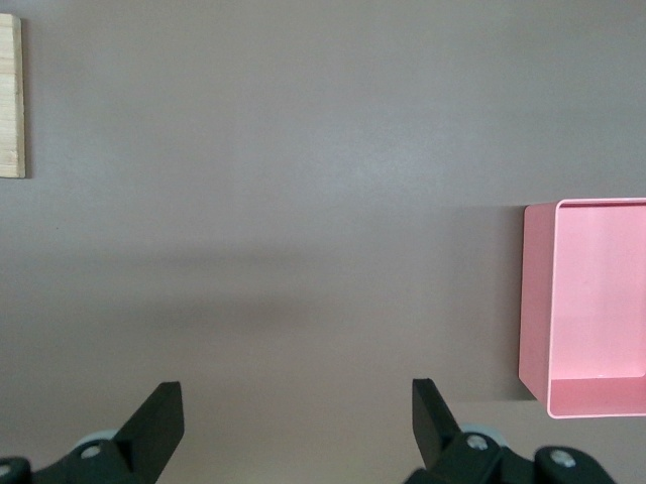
Judging by eye, the pink bin at pixel (596, 303) is 25.3 inches from the camera.
The z-distance from the camera to the spot at pixel (313, 274) is 24.9 inches.
A string stretched from the pink bin at pixel (596, 303) to the spot at pixel (109, 393) would measure 32.4 inches.
The spot at pixel (82, 287) appears at a camera distance of 24.7 inches.
The spot at pixel (502, 18) lies at roughly 23.5 inches from the camera.
From the lens, the spot at pixel (109, 393) is about 25.4 inches away.
The camera's distance to the spot at pixel (43, 222) comes out to 24.2 inches.
